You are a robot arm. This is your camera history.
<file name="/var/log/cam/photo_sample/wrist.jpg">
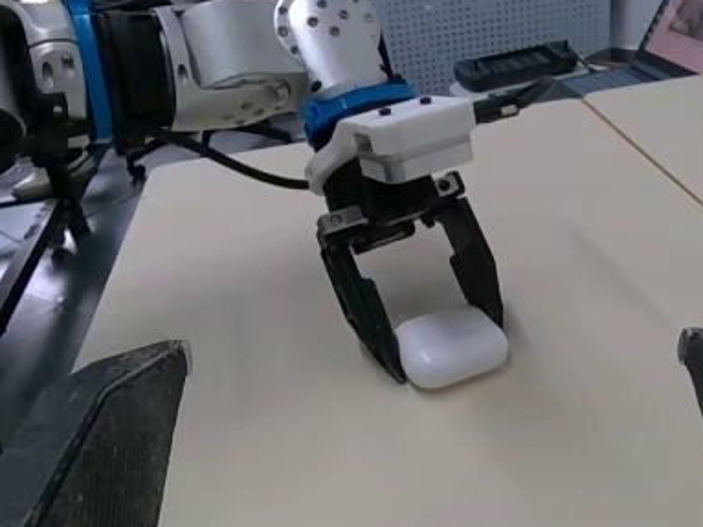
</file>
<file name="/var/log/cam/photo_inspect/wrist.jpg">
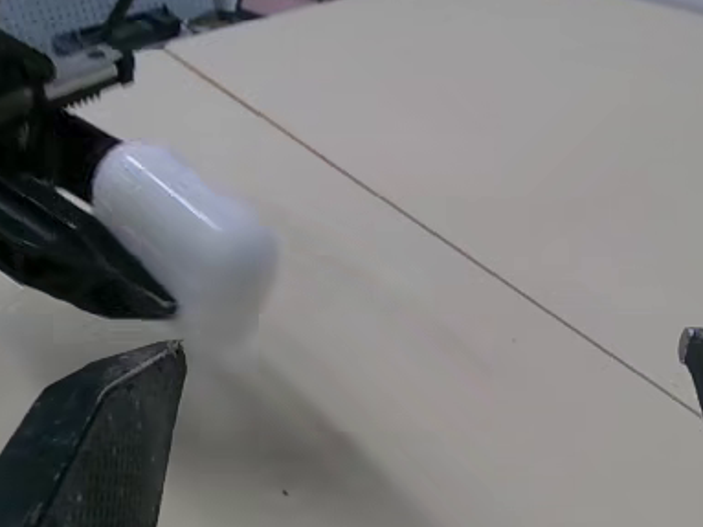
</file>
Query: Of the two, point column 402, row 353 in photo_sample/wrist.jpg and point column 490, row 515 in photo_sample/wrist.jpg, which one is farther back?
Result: point column 402, row 353 in photo_sample/wrist.jpg
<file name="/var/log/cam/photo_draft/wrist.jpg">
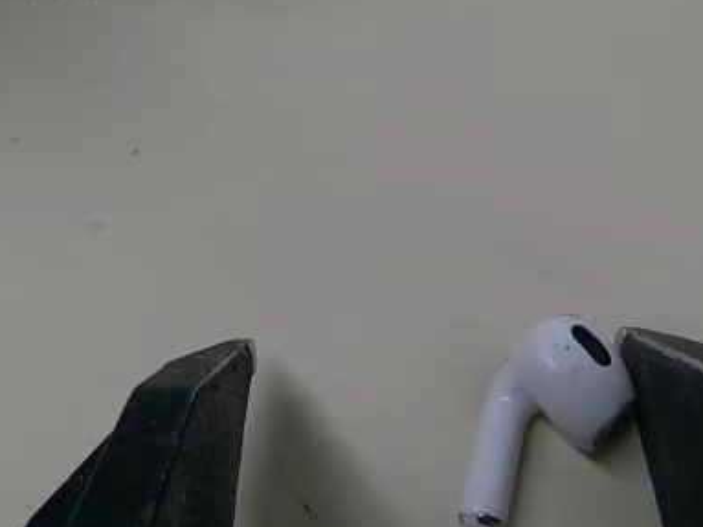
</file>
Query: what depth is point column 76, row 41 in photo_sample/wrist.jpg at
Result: 320mm
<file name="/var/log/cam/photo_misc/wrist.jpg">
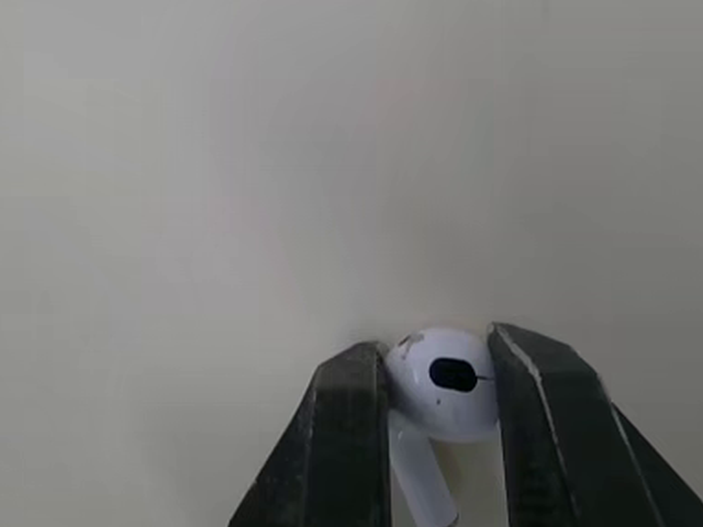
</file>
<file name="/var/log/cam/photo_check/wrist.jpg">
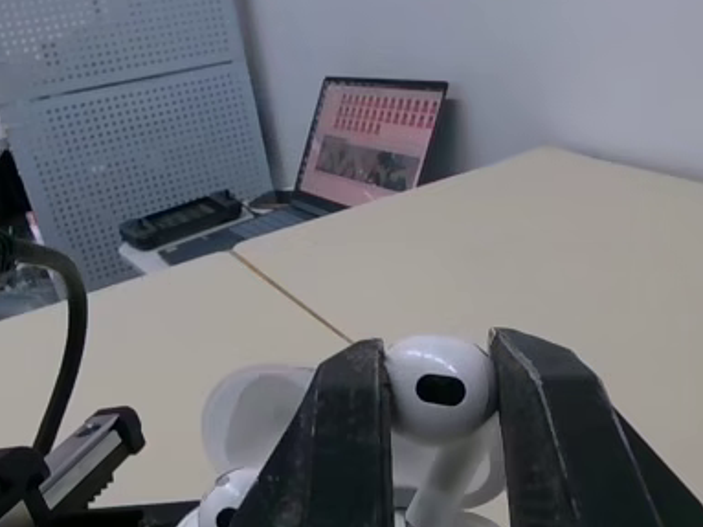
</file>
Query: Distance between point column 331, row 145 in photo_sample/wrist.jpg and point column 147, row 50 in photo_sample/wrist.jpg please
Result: 96mm
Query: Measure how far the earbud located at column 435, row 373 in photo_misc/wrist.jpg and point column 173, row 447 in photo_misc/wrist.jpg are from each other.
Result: 42mm
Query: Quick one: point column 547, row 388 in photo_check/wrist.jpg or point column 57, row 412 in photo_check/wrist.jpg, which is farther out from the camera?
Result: point column 57, row 412 in photo_check/wrist.jpg
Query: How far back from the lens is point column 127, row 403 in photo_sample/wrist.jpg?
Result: 81mm
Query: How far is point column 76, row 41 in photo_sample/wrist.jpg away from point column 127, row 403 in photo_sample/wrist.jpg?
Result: 281mm
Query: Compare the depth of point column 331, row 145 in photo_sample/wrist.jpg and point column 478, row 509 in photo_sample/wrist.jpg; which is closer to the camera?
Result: point column 478, row 509 in photo_sample/wrist.jpg
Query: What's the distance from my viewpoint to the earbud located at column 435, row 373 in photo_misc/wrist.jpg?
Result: 92mm
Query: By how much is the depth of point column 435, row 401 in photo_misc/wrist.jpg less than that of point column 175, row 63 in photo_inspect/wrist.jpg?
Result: 538mm
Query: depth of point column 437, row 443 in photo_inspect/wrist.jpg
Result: 254mm
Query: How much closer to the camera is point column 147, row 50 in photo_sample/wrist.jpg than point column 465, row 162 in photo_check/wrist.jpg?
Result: 625mm
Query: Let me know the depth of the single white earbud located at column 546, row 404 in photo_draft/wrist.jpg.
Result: 103mm
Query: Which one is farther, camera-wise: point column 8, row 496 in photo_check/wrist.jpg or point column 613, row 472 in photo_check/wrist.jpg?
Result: point column 8, row 496 in photo_check/wrist.jpg
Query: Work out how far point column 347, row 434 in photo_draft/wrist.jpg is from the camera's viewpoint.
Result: 112mm
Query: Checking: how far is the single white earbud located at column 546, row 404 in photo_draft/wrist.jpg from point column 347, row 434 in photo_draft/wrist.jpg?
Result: 31mm
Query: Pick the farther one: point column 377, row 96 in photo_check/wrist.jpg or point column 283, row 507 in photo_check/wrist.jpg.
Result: point column 377, row 96 in photo_check/wrist.jpg
